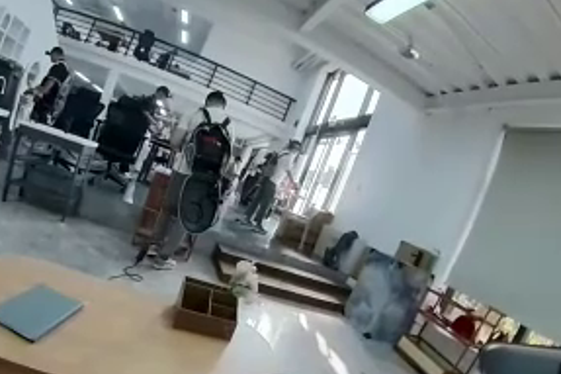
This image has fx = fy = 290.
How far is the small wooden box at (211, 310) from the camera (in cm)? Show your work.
Physical size: about 20.0 cm
Edges: (178, 301), (237, 317)
Size in pixels = sqrt((237 - 178)^2 + (317 - 301)^2) = 61 px
Depth = focal length * physical size / size in pixels = 290 * 20.0 / 61 = 95.1 cm
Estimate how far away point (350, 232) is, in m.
3.771
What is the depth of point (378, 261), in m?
2.703
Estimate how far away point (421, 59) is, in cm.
260.6
